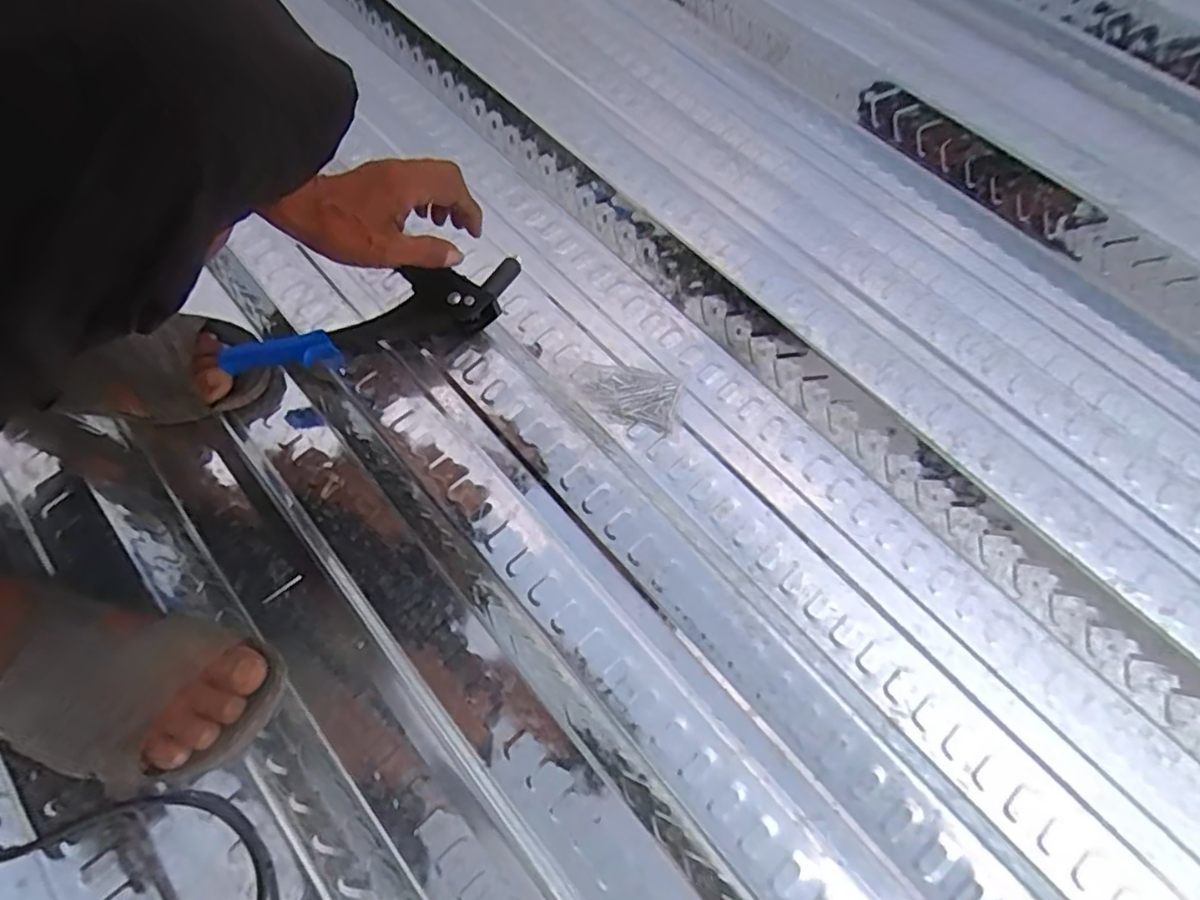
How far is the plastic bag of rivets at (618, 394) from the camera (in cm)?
57.4
